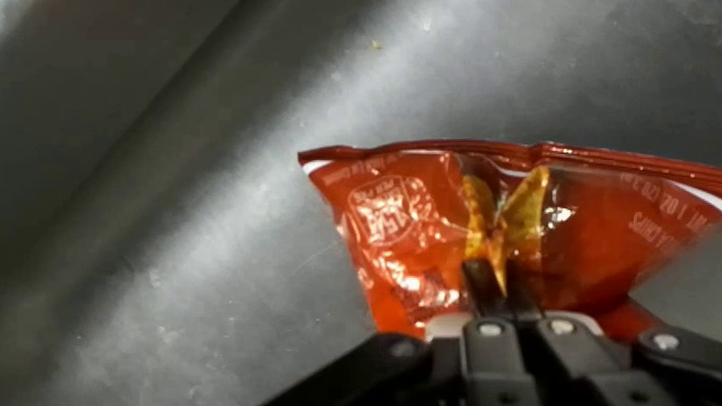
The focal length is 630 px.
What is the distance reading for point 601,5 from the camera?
9.25 inches

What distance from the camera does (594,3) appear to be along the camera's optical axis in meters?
0.23

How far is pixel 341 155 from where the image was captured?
0.574 feet

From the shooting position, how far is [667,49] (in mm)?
234

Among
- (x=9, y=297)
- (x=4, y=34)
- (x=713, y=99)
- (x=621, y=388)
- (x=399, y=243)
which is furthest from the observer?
(x=9, y=297)

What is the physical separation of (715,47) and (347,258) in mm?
159

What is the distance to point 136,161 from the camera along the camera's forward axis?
255 millimetres

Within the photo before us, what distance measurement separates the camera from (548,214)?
0.16 m

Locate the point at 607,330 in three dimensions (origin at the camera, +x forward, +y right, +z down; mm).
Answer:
(159, 63, 33)

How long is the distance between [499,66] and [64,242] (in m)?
0.18

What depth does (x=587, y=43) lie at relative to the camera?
0.778 feet

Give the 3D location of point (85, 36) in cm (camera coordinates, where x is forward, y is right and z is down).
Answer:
(16.5, -7.0, -4.2)

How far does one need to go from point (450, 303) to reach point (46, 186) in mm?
143

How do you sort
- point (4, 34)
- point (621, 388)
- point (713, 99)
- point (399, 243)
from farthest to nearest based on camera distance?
point (713, 99), point (399, 243), point (4, 34), point (621, 388)

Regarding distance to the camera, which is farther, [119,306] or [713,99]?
[119,306]

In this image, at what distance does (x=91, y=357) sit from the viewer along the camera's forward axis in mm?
270

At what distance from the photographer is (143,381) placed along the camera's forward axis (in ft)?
0.90

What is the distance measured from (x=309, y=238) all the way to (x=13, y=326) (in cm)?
12.6

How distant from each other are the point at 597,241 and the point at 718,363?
5.3 centimetres

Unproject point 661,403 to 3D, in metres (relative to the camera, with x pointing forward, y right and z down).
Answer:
(0.094, 0.046, 0.031)

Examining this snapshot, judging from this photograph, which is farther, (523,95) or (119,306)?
(119,306)

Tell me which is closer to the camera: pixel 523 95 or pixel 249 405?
pixel 523 95

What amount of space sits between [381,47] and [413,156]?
0.303ft
